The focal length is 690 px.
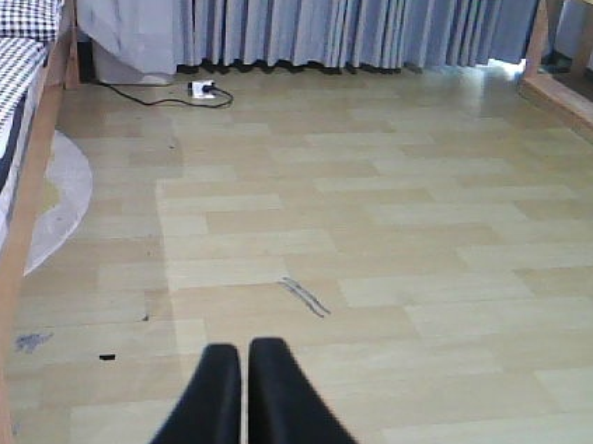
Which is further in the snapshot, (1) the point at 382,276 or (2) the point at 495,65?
(2) the point at 495,65

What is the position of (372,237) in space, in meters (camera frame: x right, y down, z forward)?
(0.218, 0.045, 2.027)

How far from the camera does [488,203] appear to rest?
7.465ft

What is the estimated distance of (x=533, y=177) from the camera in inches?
97.69

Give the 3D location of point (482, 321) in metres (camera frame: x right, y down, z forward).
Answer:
(0.447, 0.240, 1.725)

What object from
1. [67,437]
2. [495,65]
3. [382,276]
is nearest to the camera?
[67,437]

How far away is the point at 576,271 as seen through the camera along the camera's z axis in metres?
1.97

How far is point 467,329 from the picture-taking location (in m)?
1.69

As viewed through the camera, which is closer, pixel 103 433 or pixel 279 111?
pixel 103 433

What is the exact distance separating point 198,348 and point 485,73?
8.228 ft

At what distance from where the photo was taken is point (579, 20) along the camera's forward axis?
3285 millimetres

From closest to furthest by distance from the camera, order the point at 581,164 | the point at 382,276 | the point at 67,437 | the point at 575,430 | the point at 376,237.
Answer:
1. the point at 67,437
2. the point at 575,430
3. the point at 382,276
4. the point at 376,237
5. the point at 581,164

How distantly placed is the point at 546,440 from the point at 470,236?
2.531ft

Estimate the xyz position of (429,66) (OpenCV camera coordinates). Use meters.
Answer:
(0.651, -0.766, 3.480)

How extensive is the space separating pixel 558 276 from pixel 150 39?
1.85 meters

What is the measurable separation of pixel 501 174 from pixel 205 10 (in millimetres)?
1457

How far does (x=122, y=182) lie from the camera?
85.90 inches

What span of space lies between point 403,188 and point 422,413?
1.02 meters

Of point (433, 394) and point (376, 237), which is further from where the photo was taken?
point (376, 237)

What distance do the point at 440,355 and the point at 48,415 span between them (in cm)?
85.0

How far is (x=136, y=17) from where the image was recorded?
2.82m

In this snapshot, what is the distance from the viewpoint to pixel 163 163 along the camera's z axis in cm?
233.3

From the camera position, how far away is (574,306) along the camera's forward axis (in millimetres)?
1819
